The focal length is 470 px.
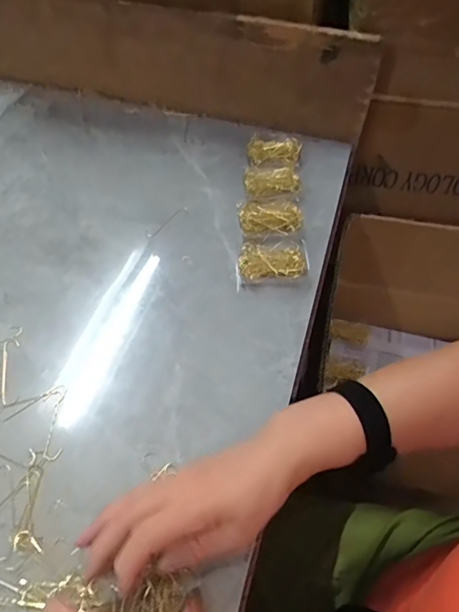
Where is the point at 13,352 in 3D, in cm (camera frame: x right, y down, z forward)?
(-21.2, 4.6, 45.7)

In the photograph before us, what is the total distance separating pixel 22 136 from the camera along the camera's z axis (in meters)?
0.675

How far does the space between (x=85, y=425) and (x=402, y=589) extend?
1.025 feet

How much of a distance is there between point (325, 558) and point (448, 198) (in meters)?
0.577

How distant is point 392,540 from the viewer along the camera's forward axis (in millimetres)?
501

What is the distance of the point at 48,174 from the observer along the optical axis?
2.050ft

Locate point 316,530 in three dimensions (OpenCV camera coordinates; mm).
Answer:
(102, 263, 546)

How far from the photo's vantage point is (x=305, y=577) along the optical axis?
1.725 feet

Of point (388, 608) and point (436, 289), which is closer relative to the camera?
point (388, 608)

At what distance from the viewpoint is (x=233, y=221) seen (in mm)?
564

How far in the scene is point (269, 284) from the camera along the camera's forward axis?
0.505 meters

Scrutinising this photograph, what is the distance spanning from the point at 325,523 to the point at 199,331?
0.925 feet

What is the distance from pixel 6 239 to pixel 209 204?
249mm

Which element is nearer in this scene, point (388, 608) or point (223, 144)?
point (388, 608)

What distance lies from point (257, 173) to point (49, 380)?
1.191ft

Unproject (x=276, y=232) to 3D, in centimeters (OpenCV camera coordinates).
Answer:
(5.5, -8.6, 54.7)

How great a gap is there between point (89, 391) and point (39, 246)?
21.3 centimetres

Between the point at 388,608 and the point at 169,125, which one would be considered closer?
the point at 388,608

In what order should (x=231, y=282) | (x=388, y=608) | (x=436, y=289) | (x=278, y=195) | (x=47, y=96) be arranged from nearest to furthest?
(x=388, y=608) < (x=231, y=282) < (x=278, y=195) < (x=47, y=96) < (x=436, y=289)

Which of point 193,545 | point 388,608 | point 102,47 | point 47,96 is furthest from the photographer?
point 47,96

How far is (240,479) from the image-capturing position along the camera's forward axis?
333 millimetres

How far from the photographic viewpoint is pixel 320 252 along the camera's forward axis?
541mm

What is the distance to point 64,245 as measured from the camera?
54.9cm
